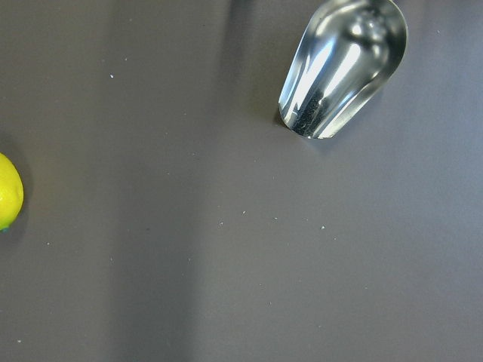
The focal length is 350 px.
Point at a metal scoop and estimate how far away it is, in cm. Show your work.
Pixel: (349, 53)
Edge pixels: (299, 44), (382, 85)
Size in pixels = √((382 − 299)² + (85 − 44)²) = 93 px
True size ≈ 9.2 cm
Depth = focal length × true size / size in pixels = 350 × 9.2 / 93 = 34.6 cm
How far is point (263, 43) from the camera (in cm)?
37.4
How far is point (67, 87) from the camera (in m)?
0.371
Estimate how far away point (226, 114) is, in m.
0.374
